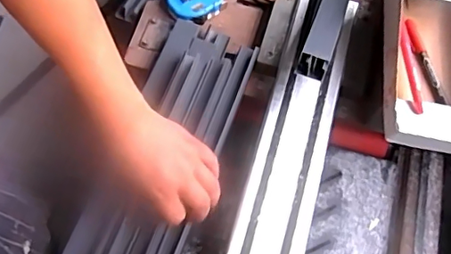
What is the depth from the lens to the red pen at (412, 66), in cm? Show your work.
Opposite edges: (401, 20), (418, 114)
Real span parallel to the image plane ≈ 10.9 cm
Span in pixels = √((418 − 401)² + (114 − 20)²) = 96 px
Focal length ≈ 510 px
Distance from the camera = focal length × real span ÷ span in pixels = 510 × 10.9 ÷ 96 = 57.9 cm
